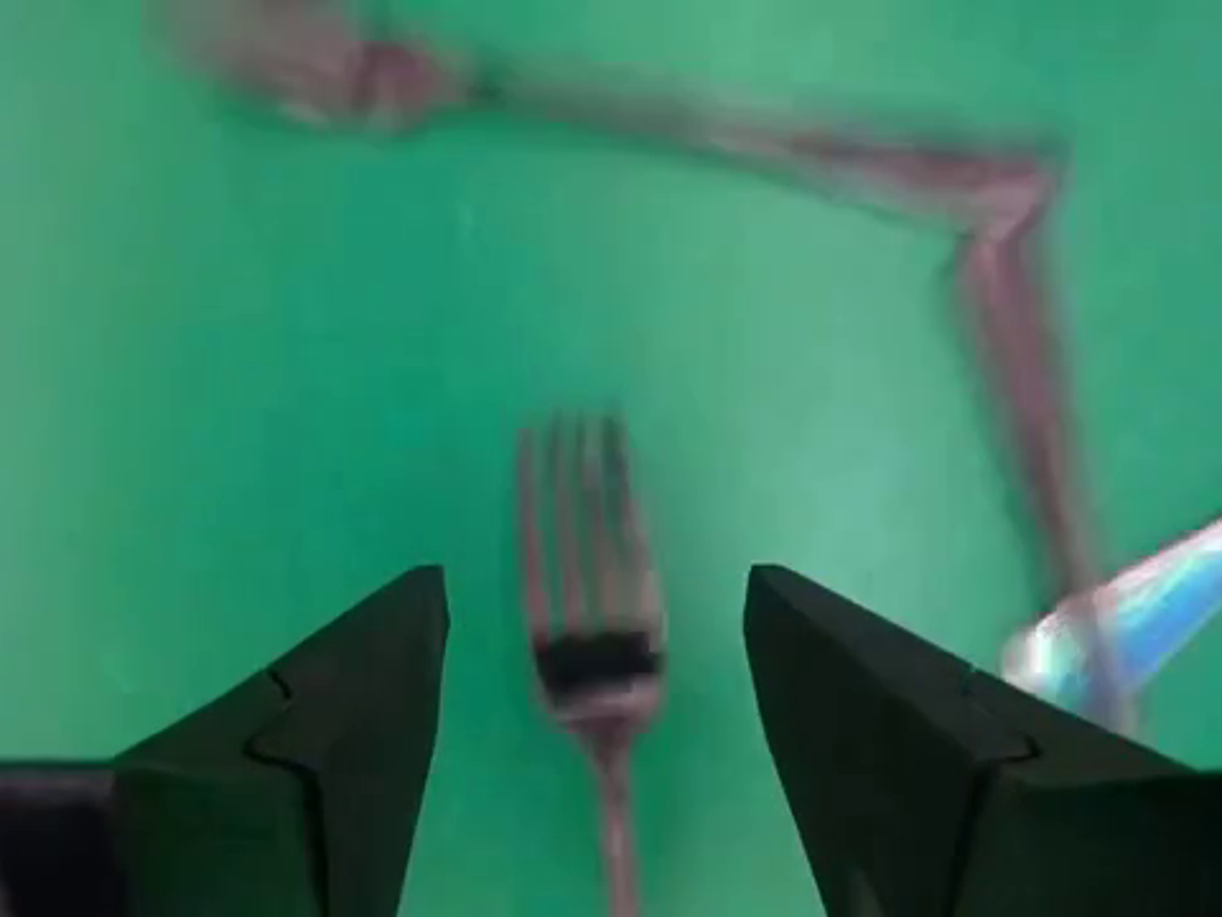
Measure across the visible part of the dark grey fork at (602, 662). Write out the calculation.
Actual size ≈ 8.6 cm
Edge pixels: (557, 415), (631, 818)
Apparent size = sqrt((631 - 557)^2 + (818 - 415)^2) = 410 px
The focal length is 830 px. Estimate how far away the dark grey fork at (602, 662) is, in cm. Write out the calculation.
Depth = focal length * actual size / apparent size = 830 * 8.6 / 410 = 17.4 cm
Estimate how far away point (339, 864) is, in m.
0.07
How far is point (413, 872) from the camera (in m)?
0.17
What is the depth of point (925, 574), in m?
0.17
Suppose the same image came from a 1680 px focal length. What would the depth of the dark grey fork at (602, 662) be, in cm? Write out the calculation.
Depth = focal length * actual size / apparent size = 1680 * 8.6 / 410 = 35.2 cm
